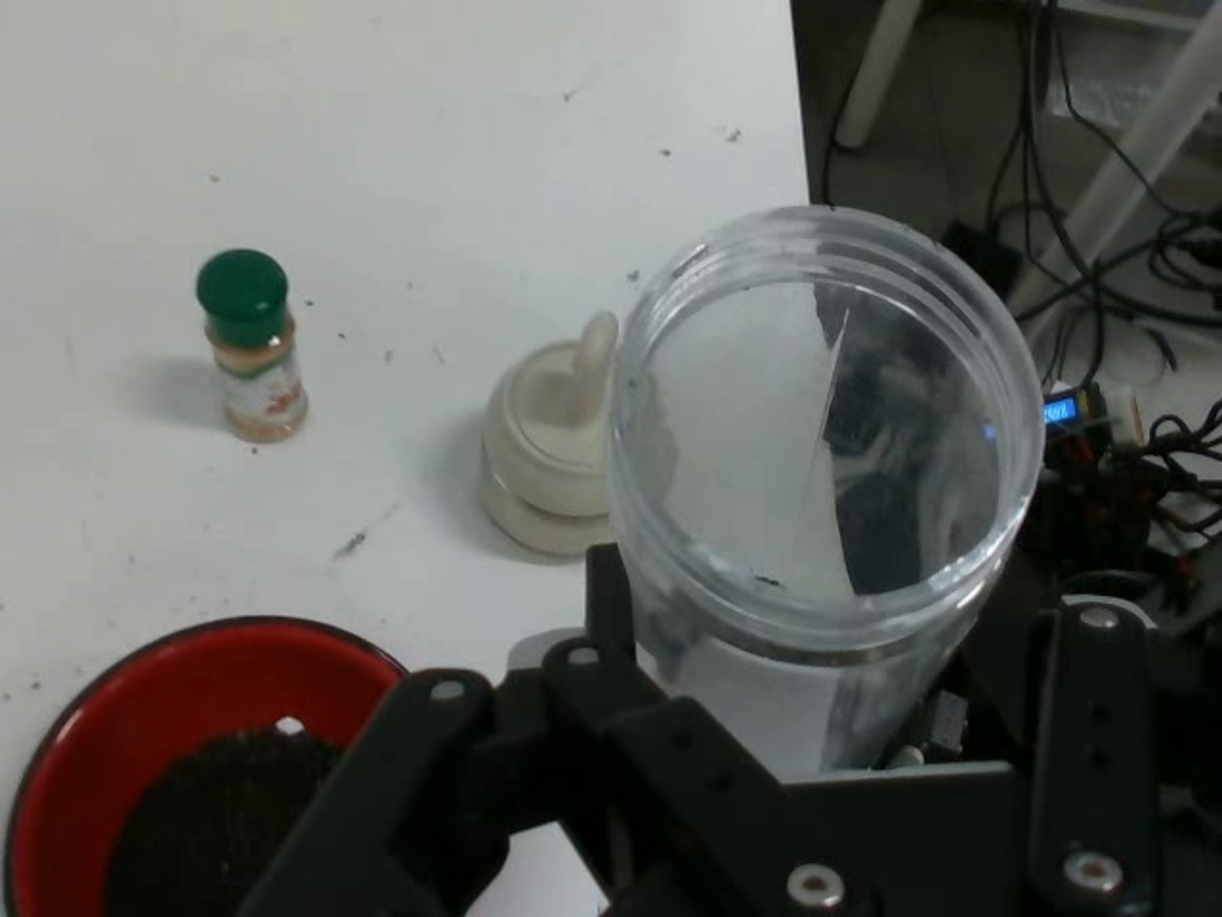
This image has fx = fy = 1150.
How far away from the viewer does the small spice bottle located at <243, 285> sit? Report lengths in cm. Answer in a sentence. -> The camera is separated from the small spice bottle located at <243, 285> by 47.3 centimetres.
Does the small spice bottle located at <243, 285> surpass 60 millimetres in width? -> no
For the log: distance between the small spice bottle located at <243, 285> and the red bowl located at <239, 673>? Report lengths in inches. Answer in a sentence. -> The segment joining the small spice bottle located at <243, 285> and the red bowl located at <239, 673> has a length of 6.1 inches.
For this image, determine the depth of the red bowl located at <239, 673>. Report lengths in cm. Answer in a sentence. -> Along the camera's viewing axis, the red bowl located at <239, 673> is 45.2 centimetres out.
